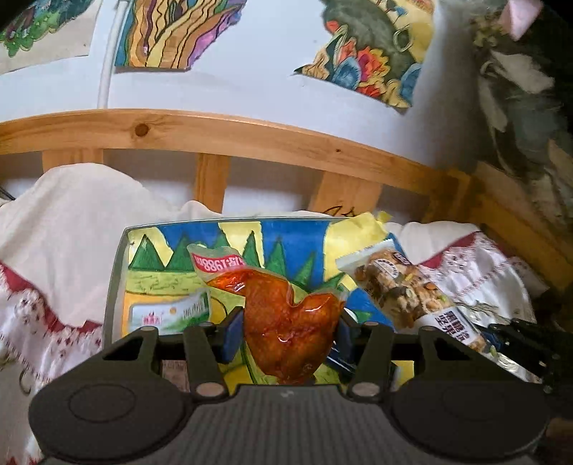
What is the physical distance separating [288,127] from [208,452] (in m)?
0.371

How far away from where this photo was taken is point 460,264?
34.5 cm

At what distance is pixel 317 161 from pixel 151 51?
12.28 inches

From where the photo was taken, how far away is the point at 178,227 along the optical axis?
303 millimetres

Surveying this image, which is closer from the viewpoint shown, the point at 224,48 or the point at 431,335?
the point at 431,335

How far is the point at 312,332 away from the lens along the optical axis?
0.127 meters

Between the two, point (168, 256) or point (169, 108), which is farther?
point (169, 108)

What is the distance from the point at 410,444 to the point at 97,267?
33.2 centimetres

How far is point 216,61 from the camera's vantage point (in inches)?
12.31

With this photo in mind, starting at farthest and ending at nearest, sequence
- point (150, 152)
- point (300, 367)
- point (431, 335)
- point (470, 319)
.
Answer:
1. point (150, 152)
2. point (470, 319)
3. point (300, 367)
4. point (431, 335)

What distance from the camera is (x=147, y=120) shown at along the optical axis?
0.924 feet

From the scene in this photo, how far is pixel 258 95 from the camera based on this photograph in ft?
1.186

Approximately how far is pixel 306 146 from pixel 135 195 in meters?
0.243

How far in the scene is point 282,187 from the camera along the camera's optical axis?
0.412 m

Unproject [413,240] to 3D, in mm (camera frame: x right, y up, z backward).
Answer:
(198, 14, -391)

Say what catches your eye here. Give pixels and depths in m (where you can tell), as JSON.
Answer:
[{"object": "small green-and-white packet", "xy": [168, 311], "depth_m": 0.250}, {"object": "metal tray", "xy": [115, 286], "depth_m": 0.232}, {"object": "wooden slatted rail", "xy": [215, 136], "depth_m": 0.320}, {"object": "bar", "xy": [412, 297]}]

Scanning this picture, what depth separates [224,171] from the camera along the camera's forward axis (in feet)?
1.159

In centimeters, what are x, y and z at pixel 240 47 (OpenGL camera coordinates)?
(-7.2, 30.2, -30.9)
